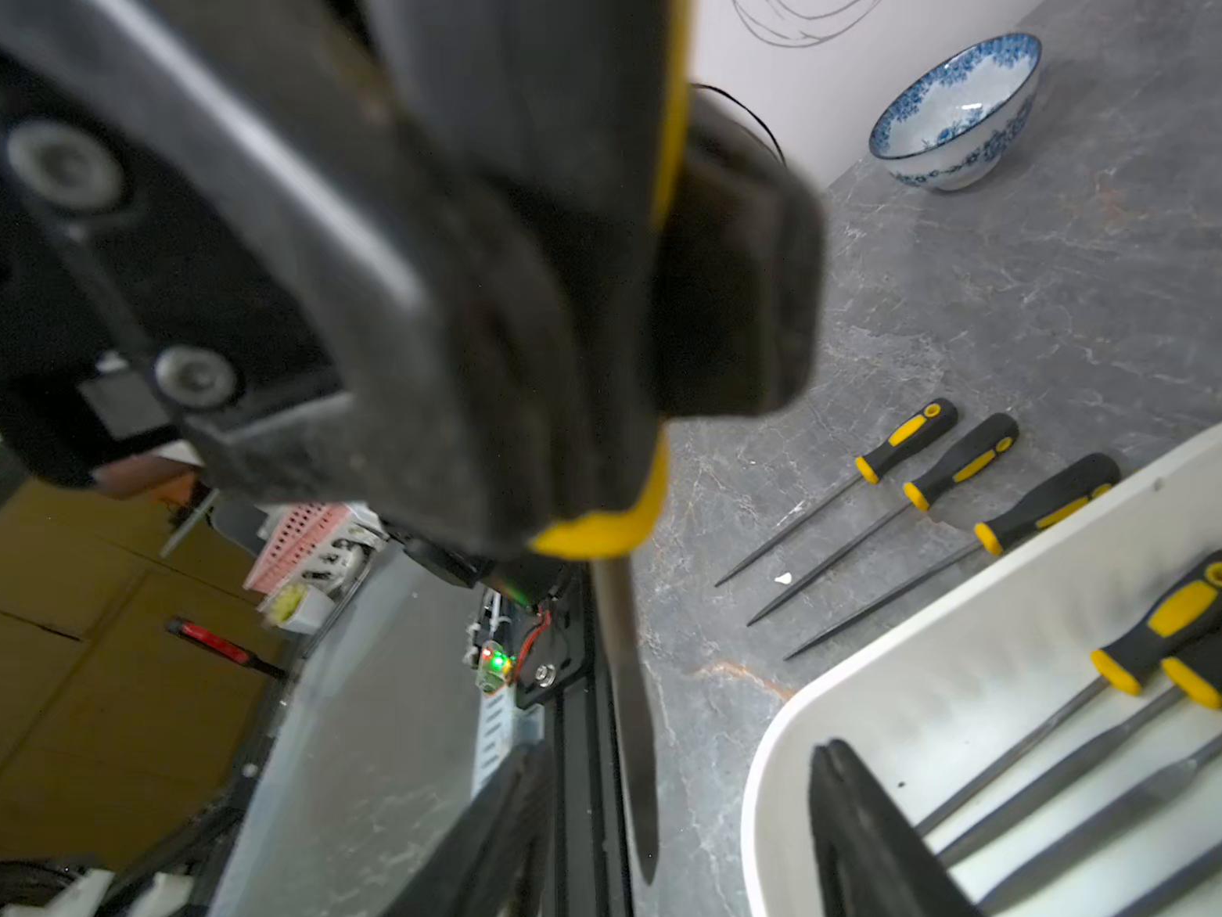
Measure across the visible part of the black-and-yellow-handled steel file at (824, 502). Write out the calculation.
Real size ≈ 17.5 cm
Endpoints: (714, 585), (953, 406)
Size in pixels = √((953 - 714)² + (585 - 406)²) = 299 px
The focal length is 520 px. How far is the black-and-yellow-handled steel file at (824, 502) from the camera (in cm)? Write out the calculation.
Distance from the camera = focal length · real size / size in pixels = 520 · 17.5 / 299 = 30.4 cm
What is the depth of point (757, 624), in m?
0.311
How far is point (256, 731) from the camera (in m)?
0.682
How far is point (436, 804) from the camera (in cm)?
39.1
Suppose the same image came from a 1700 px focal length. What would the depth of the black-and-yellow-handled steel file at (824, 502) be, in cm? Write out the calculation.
Distance from the camera = focal length · real size / size in pixels = 1700 · 17.5 / 299 = 99.5 cm
